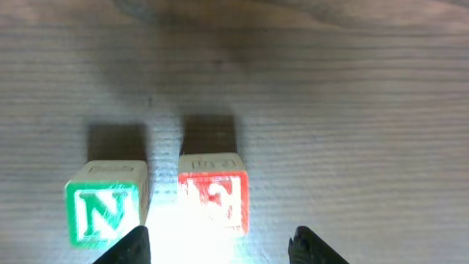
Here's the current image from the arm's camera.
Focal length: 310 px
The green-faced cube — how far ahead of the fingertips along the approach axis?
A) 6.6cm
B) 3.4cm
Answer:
B)
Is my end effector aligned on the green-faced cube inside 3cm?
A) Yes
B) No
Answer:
B)
